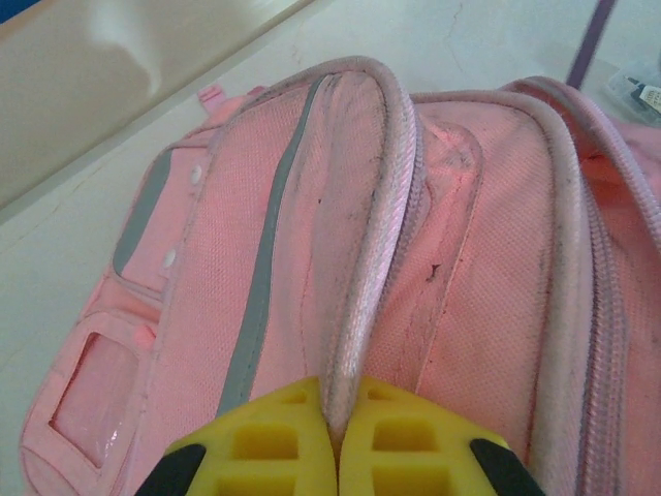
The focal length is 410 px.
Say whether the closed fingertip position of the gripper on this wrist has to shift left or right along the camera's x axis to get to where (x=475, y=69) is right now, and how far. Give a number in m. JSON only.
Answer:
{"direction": "right", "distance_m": 0.147}

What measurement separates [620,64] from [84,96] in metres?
0.541

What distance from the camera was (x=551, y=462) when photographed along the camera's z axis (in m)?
0.078

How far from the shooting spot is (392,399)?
78 millimetres

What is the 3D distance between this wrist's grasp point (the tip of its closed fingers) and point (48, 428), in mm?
296

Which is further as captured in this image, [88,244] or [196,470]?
[88,244]

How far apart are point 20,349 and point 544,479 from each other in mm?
442

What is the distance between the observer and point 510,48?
16.52 inches

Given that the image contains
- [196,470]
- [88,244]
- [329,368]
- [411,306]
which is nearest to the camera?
[196,470]

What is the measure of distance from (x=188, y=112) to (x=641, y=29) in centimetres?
47.8

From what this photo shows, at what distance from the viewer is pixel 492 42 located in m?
0.425

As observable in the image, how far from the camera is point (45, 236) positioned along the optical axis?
0.413m

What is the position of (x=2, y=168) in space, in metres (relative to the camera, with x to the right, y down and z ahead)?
(-0.343, -0.082, 0.420)

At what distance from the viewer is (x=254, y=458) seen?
2.69 inches

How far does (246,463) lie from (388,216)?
53 mm

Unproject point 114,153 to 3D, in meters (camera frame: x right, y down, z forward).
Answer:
(-0.237, -0.102, 0.440)

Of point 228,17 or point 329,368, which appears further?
point 228,17

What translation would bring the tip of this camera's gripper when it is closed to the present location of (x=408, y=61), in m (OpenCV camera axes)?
(0.081, -0.233, 0.337)

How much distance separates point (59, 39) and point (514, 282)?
446 mm

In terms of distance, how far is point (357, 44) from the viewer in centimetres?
45.0

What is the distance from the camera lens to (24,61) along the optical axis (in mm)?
364

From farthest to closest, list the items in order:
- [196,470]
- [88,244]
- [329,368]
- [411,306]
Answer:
[88,244] → [411,306] → [329,368] → [196,470]

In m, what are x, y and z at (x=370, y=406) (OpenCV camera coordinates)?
(0.007, 0.030, 0.075)

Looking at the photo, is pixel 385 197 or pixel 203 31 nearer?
pixel 385 197

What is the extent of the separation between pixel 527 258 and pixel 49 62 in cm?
45.4

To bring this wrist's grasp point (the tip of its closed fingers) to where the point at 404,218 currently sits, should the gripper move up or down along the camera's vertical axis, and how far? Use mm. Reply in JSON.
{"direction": "up", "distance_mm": 41}

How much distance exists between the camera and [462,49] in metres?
0.428
